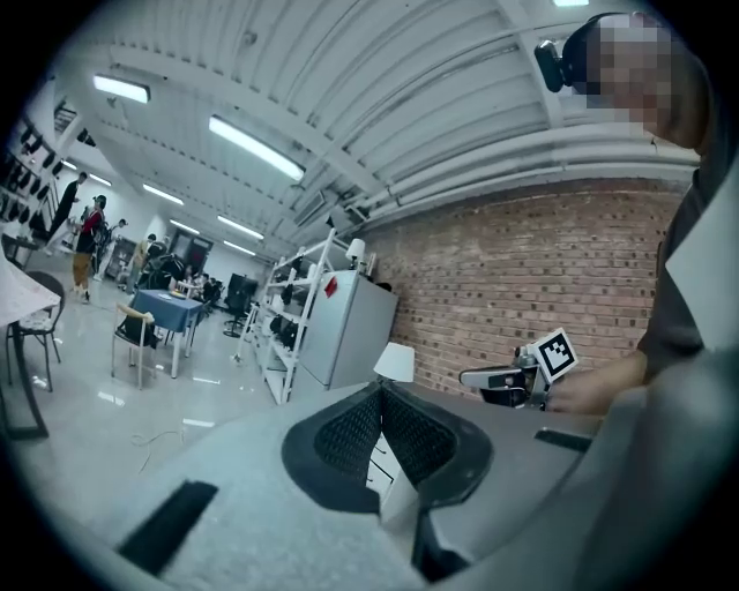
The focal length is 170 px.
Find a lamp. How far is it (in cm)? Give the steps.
Location: (395, 364)
Edges: (379, 358), (414, 366)
Apparent size = sqrt((414 - 379)^2 + (366 - 358)^2) = 36 px
Physical size: about 19.4 cm
Depth = focal length * physical size / apparent size = 170 * 19.4 / 36 = 91.6 cm
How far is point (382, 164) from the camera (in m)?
1.715
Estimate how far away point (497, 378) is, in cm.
23.9
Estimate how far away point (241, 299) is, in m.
3.945
